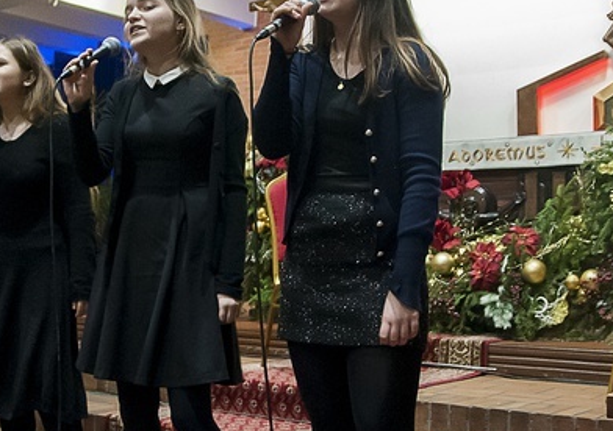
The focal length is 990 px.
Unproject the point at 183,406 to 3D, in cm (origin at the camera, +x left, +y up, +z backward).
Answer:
(29, -45, -227)

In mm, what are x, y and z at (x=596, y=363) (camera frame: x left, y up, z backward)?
(-1164, -597, -4087)

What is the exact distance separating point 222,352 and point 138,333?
0.22 metres

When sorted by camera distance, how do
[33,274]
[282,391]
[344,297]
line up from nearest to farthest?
1. [344,297]
2. [33,274]
3. [282,391]

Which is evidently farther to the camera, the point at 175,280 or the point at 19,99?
the point at 19,99

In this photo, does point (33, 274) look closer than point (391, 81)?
No

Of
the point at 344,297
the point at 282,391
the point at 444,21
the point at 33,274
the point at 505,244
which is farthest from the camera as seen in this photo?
the point at 444,21

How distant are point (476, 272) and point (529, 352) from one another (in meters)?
0.63

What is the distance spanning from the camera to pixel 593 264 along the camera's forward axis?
15.1 feet

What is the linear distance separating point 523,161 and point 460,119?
2.04m

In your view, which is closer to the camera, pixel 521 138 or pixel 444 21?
pixel 521 138

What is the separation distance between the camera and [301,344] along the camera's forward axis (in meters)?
2.05

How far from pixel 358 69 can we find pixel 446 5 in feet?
18.6

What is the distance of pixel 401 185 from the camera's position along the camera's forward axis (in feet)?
6.53

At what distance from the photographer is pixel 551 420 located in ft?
10.3

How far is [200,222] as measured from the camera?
229 centimetres

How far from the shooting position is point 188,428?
2274 mm

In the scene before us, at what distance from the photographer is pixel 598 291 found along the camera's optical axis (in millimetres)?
4534

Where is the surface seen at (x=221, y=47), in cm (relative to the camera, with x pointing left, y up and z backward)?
(76, 149, -875)

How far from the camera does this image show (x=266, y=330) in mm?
4624

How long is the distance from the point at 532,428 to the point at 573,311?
59.5 inches

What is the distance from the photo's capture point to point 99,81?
357 inches

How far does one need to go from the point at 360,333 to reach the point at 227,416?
6.33ft
